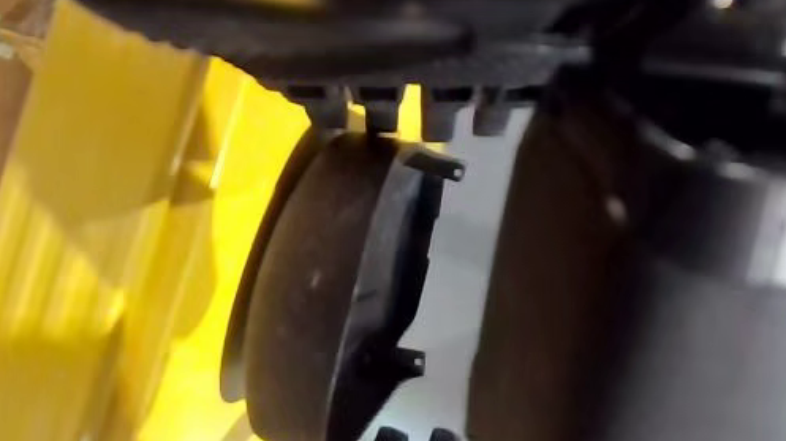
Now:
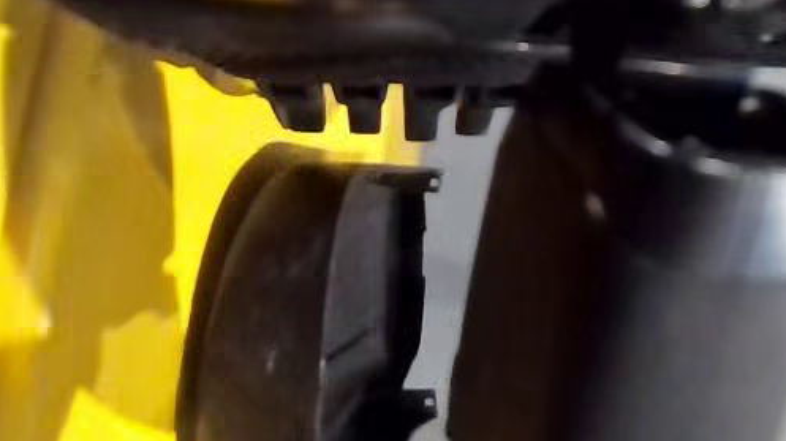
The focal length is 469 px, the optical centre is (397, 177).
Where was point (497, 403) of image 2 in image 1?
on the gripper
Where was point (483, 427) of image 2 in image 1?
on the gripper
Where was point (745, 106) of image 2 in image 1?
on the gripper
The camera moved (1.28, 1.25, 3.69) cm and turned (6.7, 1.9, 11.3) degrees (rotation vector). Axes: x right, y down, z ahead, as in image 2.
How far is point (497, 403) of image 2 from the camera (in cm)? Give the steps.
In image 1: it moves with the camera, so can't triangulate
Estimated depth ≈ 6.0 cm
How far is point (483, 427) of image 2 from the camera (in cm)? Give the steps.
In image 1: it moves with the camera, so can't triangulate
Estimated depth ≈ 6.3 cm
